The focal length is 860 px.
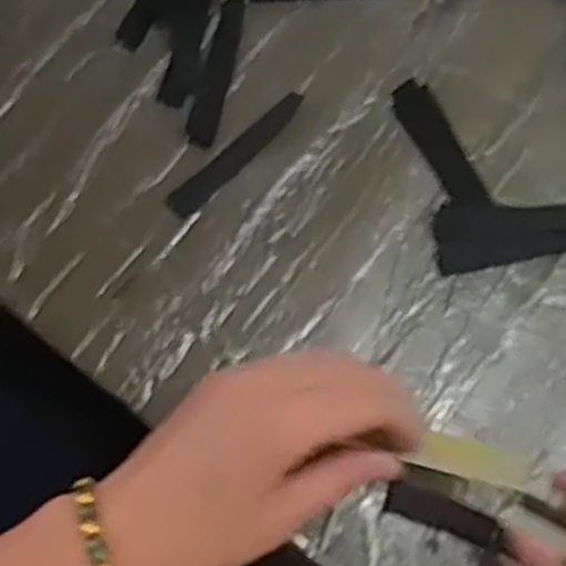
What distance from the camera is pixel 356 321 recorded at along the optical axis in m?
0.42

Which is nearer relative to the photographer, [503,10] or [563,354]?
[563,354]

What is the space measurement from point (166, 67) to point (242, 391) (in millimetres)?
214

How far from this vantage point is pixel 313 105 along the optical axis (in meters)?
0.46

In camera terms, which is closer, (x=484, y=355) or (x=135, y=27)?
(x=484, y=355)

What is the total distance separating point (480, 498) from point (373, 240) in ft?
0.43

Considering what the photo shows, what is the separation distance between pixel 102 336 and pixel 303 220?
117 mm

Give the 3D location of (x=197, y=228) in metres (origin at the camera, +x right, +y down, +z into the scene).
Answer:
(-0.044, -0.028, 0.440)

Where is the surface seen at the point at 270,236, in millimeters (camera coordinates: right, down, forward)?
(-7, -24, 439)

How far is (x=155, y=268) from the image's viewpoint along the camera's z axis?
432 millimetres

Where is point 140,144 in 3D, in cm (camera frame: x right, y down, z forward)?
(-7.6, -7.4, 45.3)

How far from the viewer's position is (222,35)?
47.4 cm

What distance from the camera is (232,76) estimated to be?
0.47 metres

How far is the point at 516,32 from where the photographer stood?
0.48 meters

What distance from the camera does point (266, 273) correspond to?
17.10 inches

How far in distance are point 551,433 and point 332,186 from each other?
0.520 feet

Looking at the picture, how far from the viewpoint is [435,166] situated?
0.45 meters

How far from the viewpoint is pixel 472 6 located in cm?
48.1

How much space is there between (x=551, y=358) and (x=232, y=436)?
0.17 metres

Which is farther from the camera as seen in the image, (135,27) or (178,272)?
(135,27)
